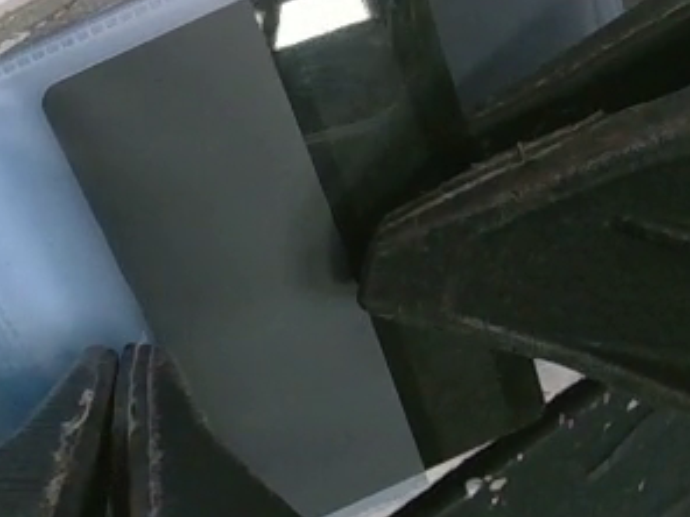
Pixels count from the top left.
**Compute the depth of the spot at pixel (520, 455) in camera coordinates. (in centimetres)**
About 21.9 cm.

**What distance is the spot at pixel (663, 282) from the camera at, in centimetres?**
About 13.7 cm.

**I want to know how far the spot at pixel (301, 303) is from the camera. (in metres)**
About 0.160 m.

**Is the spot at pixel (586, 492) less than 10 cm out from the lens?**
No.

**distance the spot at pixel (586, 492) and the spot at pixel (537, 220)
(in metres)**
About 0.118 m.

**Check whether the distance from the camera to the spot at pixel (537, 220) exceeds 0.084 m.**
Yes.

